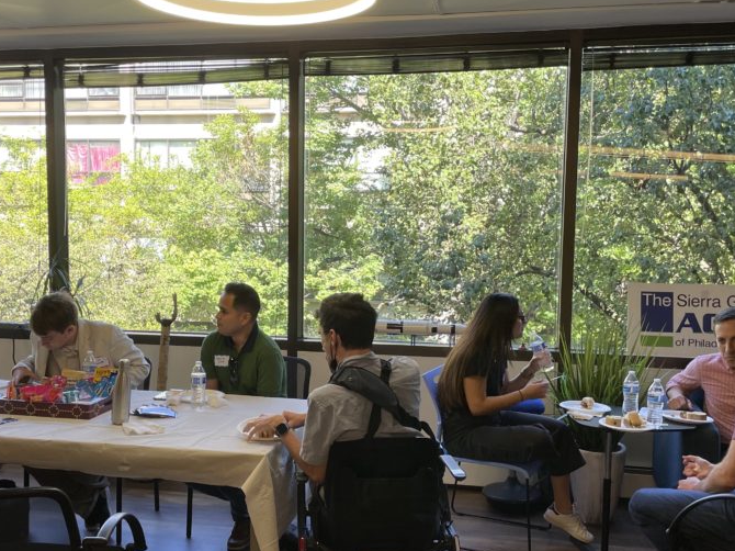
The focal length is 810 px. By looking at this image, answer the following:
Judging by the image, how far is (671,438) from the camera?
4317 mm

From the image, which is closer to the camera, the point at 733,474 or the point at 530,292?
the point at 733,474

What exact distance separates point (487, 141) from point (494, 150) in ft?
0.25

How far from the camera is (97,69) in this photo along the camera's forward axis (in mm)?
5458

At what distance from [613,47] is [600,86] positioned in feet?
0.74

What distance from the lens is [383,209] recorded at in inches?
205

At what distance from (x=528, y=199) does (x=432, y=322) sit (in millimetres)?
959

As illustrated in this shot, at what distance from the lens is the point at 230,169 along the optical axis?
17.5 feet

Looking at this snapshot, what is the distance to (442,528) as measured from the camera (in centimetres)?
279

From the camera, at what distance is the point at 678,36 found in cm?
486

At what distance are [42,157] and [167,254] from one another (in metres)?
1.11

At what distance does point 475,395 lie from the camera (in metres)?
3.89

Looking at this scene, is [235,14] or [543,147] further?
[543,147]

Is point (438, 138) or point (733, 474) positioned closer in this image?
point (733, 474)

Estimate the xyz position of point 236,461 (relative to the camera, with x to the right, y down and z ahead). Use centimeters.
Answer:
(-46, 65, 279)

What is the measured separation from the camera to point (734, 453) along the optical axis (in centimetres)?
288

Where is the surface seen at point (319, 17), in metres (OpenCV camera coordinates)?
(-0.15, -0.80, 2.56)

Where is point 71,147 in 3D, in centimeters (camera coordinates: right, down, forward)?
(-203, -88, 551)

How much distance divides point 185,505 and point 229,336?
119 centimetres

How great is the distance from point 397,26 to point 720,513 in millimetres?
3202

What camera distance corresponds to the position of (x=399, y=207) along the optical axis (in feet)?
17.1
